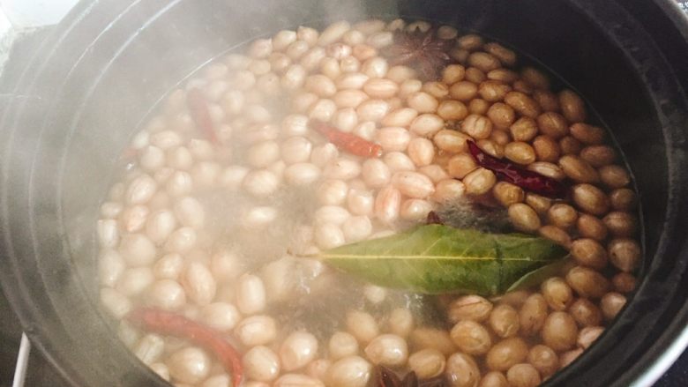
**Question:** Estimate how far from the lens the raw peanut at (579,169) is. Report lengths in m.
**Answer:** 0.359 m

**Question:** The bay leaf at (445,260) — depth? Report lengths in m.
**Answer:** 0.327 m

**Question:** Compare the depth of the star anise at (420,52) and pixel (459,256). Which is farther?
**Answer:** the star anise at (420,52)

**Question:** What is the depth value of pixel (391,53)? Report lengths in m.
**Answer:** 0.411 m

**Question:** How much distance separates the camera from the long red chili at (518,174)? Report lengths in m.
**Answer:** 0.359 m

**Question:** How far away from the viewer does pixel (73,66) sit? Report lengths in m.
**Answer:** 0.345 m

